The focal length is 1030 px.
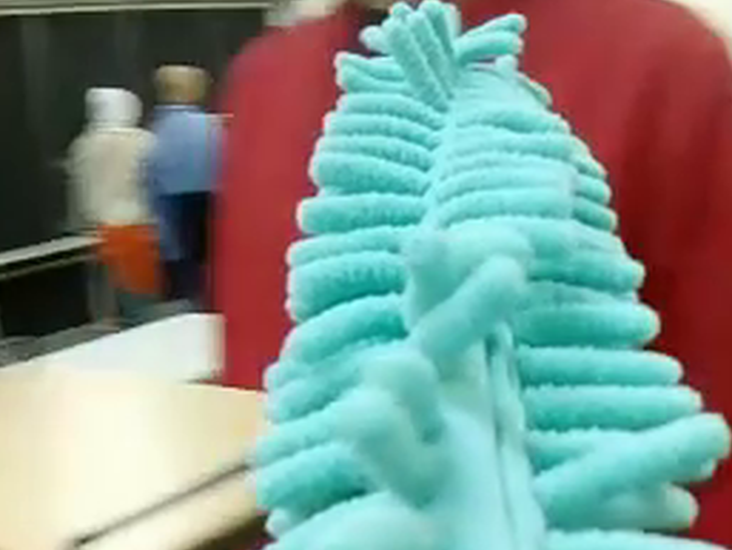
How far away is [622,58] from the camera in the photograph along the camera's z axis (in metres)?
0.64

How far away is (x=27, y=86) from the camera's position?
21.201 ft

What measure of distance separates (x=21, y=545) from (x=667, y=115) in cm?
47.0

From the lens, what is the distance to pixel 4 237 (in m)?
6.49

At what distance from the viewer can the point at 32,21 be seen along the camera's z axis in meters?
6.42

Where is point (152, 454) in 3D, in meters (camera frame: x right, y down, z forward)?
(-0.104, 0.086, 0.483)

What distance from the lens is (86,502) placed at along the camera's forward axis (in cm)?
42.5

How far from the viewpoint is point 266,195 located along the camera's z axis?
765mm

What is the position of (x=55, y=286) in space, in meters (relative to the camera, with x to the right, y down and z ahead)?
(-2.044, 0.081, 6.531)

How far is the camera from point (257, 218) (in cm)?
77.5

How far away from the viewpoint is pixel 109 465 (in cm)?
47.5

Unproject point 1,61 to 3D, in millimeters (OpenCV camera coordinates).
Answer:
(-2405, -1379, 6336)

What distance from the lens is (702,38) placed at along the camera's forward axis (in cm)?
65.9
